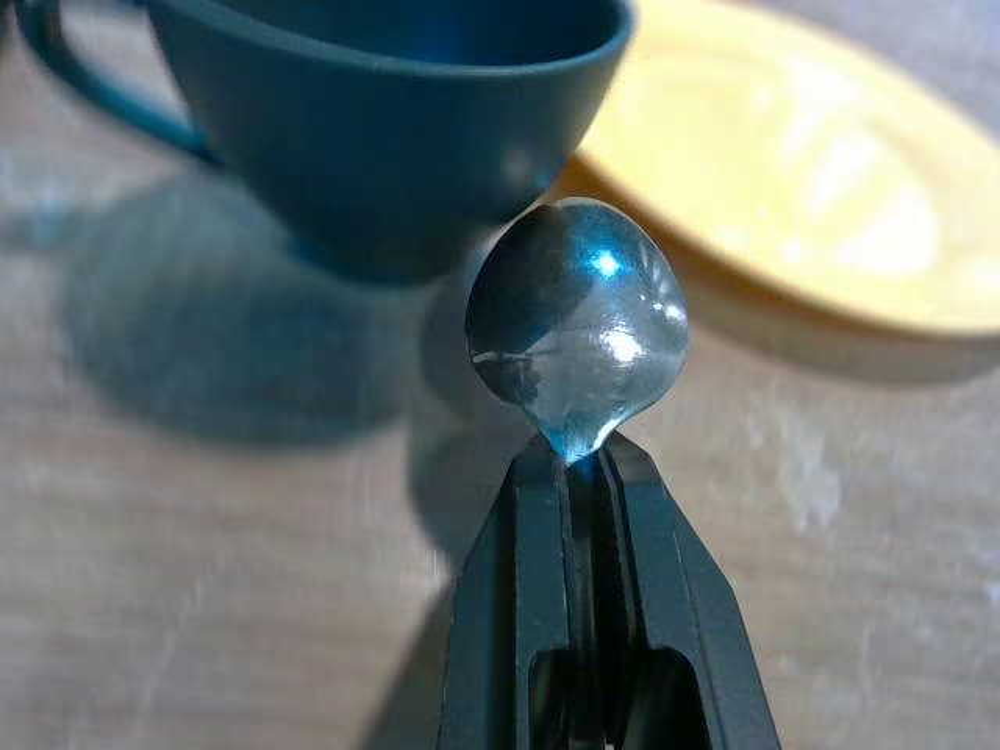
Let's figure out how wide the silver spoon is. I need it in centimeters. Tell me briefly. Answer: Maybe 4.2 cm.
